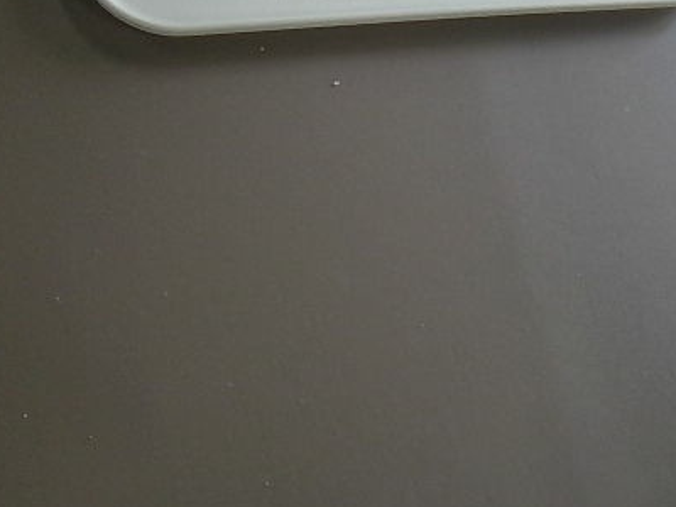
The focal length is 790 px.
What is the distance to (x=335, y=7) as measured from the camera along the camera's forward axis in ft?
1.070

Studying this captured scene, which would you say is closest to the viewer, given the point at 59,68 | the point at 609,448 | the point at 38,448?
the point at 38,448

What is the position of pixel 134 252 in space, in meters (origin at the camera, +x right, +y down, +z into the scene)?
(-0.073, 0.000, 0.291)

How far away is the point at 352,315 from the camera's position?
306 mm

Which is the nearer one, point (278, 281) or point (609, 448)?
point (278, 281)

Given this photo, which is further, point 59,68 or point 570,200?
point 570,200

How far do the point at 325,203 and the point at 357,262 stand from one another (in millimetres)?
27

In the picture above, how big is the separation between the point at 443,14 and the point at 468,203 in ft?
0.269

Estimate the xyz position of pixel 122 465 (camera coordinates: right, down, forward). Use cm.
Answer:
(-7.3, 7.2, 27.7)

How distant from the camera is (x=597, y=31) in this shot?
1.183 ft

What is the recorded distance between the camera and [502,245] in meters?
0.328

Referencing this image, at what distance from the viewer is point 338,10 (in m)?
0.326

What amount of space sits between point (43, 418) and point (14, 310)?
38mm

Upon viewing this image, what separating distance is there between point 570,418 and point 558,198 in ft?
0.310

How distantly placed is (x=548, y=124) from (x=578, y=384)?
11.5cm

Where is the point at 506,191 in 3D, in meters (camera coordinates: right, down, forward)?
(0.072, -0.027, 0.333)

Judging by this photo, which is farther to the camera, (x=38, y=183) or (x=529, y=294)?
(x=529, y=294)

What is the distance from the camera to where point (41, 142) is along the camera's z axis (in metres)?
0.290

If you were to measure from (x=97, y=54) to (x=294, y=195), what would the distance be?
0.089m

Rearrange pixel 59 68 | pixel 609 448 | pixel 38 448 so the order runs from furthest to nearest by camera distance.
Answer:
pixel 609 448 > pixel 59 68 > pixel 38 448

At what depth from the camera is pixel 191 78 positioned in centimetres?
30.8

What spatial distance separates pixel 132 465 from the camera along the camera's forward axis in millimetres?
278

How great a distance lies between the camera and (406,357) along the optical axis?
0.309 m
